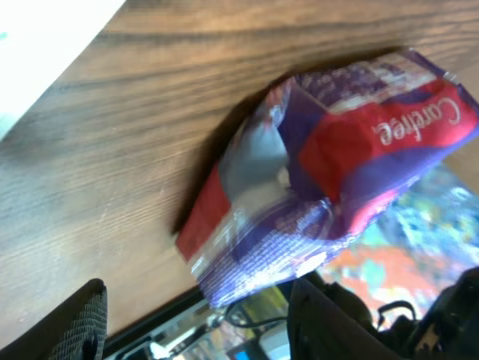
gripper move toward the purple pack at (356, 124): right: 0.058 metres; up: 0.040 metres; forward: 0.040 metres
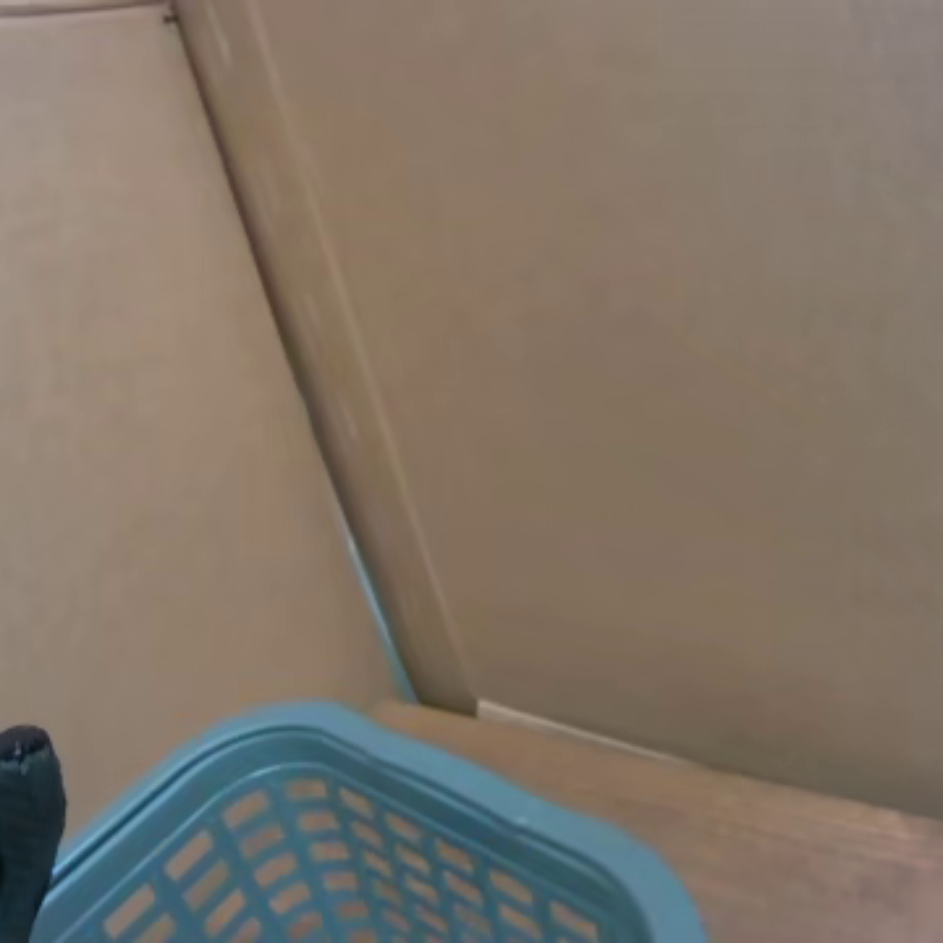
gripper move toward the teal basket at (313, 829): left: 0.103 metres; down: 0.325 metres; forward: 0.276 metres
